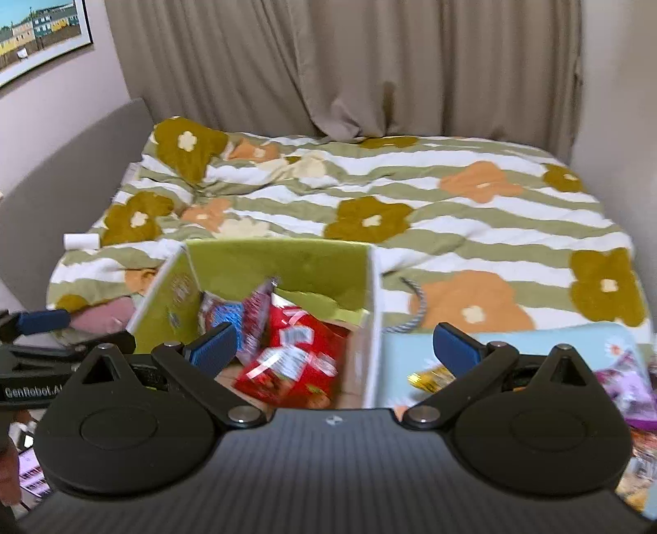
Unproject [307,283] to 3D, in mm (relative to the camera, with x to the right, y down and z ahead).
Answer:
(-31, 35, 371)

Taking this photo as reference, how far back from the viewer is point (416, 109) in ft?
3.73

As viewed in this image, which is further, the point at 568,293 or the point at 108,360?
the point at 568,293

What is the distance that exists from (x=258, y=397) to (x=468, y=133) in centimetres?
134.4

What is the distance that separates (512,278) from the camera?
623 millimetres

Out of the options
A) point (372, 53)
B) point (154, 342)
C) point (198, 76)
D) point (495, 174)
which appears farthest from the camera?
point (198, 76)

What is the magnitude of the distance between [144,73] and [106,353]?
1.62 meters

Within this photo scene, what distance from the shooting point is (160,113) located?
1256 millimetres

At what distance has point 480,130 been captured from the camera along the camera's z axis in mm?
1167

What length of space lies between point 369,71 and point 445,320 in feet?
3.16

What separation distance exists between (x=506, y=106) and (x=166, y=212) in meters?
1.39

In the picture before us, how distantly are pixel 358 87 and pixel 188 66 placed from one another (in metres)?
0.80

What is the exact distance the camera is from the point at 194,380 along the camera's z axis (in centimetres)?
6.8

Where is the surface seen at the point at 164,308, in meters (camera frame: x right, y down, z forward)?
(-0.197, 0.063, 0.315)

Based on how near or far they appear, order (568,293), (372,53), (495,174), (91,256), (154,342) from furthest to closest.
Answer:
(372,53)
(495,174)
(91,256)
(568,293)
(154,342)

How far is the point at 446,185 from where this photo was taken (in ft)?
2.91

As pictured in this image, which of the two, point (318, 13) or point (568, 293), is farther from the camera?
point (318, 13)

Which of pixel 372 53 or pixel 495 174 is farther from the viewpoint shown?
pixel 372 53

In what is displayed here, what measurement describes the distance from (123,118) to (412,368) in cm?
148.9

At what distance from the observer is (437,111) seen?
114.7 centimetres

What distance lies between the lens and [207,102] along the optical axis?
49.09 inches

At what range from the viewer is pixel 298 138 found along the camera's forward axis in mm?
1286

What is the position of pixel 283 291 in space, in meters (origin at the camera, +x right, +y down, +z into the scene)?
(-0.063, 0.047, 0.380)
